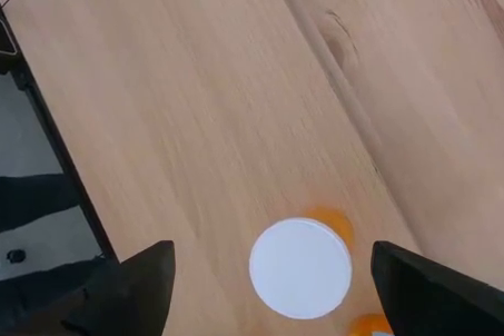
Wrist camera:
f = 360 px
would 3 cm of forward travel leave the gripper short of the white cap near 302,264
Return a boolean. True
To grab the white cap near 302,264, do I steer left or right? Right.
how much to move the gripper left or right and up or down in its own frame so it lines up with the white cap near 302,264 Right: 1.5 cm, then down: 2.8 cm.
